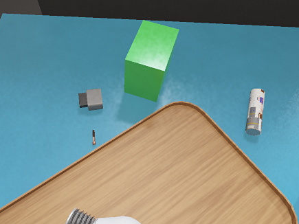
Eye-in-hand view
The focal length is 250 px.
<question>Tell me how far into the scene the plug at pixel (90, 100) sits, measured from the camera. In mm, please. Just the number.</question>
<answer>327</answer>
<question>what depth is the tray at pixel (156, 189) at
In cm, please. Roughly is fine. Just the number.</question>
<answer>29</answer>
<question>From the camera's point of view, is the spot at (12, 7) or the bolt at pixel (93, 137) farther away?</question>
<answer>spot at (12, 7)</answer>
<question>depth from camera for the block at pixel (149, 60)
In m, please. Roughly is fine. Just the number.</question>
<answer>0.30</answer>
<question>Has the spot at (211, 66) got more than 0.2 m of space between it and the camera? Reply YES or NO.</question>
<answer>YES</answer>
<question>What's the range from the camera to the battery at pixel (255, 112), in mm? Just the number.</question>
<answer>342</answer>
